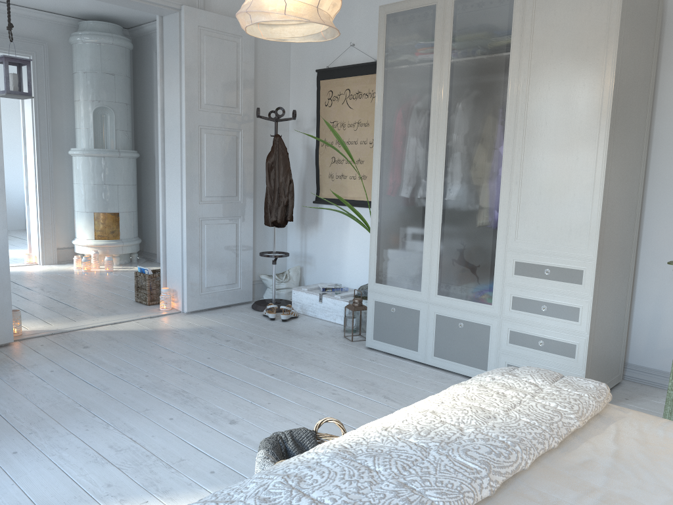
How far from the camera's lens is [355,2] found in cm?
465

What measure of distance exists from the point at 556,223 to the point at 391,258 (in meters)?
3.45

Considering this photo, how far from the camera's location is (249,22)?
176 cm

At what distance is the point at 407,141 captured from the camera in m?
6.49

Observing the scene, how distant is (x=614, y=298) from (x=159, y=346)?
2768 mm

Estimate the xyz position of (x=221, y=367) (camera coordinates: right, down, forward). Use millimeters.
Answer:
(-681, 618, 3441)

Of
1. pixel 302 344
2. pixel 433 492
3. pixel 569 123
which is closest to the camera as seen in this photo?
pixel 433 492

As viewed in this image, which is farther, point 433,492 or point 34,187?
point 34,187

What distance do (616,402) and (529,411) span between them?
6.56ft

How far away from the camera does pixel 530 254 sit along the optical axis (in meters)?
3.05

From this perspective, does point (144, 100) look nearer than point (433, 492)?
No

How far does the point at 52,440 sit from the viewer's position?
2471 mm

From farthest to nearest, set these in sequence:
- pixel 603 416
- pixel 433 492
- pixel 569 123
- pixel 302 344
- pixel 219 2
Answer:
pixel 219 2, pixel 302 344, pixel 569 123, pixel 603 416, pixel 433 492

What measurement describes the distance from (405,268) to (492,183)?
1.21 m

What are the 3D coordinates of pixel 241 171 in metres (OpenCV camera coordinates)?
(-0.80, -0.76, 4.88)

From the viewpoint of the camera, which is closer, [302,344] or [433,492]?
[433,492]

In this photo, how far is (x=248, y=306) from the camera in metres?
5.00

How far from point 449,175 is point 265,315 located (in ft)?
8.26

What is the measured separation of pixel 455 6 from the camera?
667cm

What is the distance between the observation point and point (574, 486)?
1.14 metres

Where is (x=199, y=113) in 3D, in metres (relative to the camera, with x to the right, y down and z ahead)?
(-1.06, -1.16, 4.51)

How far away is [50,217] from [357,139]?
4.06m

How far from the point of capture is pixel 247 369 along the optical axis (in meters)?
3.42
